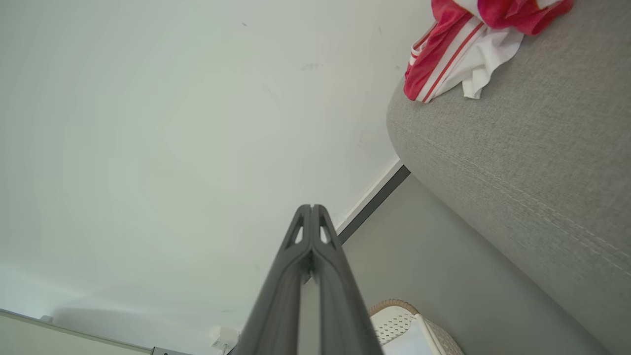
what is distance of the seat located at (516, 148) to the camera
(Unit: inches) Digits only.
7.2
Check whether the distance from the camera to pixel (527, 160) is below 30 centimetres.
Yes
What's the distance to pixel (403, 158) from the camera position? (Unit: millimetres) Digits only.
393
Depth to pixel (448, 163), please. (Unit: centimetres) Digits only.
26.0
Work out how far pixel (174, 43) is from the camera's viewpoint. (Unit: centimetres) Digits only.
50.6
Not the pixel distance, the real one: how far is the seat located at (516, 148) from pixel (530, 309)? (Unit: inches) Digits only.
14.2
